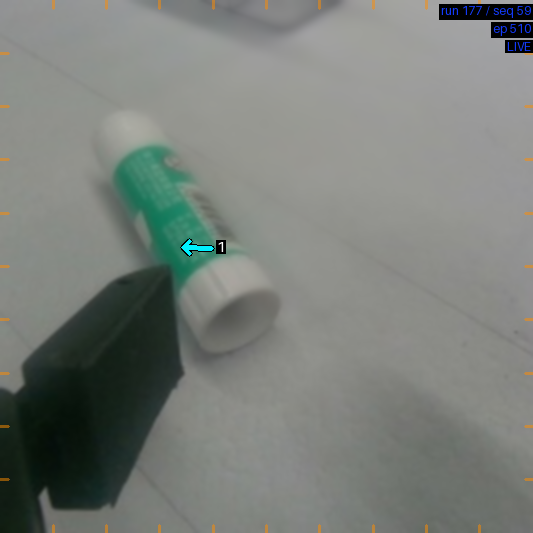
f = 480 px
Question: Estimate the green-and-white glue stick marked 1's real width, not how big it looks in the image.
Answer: Measured across, the green-and-white glue stick marked 1 comes to 2.3 cm.

